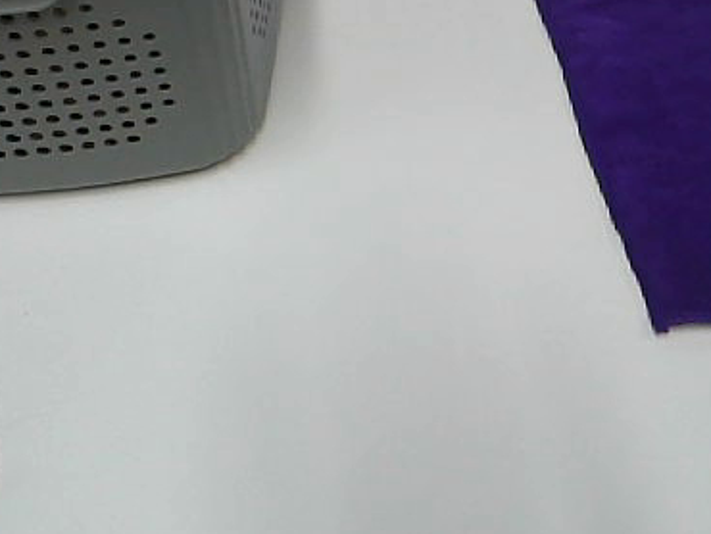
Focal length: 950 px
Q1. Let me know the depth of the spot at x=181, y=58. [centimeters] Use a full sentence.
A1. From where the picture was taken, the spot at x=181, y=58 is about 40.5 cm away.

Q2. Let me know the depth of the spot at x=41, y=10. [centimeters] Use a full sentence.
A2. From where the picture was taken, the spot at x=41, y=10 is about 36.9 cm away.

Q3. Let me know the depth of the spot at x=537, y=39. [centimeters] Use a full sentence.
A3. From where the picture was taken, the spot at x=537, y=39 is about 51.1 cm away.

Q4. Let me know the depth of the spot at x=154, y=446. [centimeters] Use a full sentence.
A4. From where the picture was taken, the spot at x=154, y=446 is about 39.2 cm away.

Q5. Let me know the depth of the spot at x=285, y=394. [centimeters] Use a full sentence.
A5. From where the picture was taken, the spot at x=285, y=394 is about 40.1 cm away.

